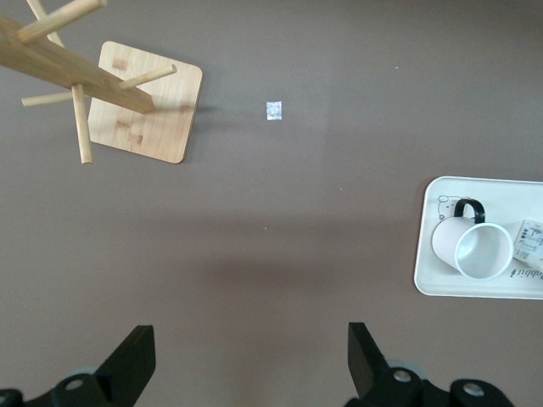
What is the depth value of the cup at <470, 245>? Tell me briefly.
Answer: It's about 23.5 in away.
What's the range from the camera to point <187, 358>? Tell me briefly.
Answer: Looks like 24.0 in.
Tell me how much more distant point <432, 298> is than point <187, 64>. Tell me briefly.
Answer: Depth difference is 3.4 in.
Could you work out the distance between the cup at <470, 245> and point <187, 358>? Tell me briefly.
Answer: Estimated: 22.2 in.
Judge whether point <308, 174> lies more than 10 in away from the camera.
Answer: yes
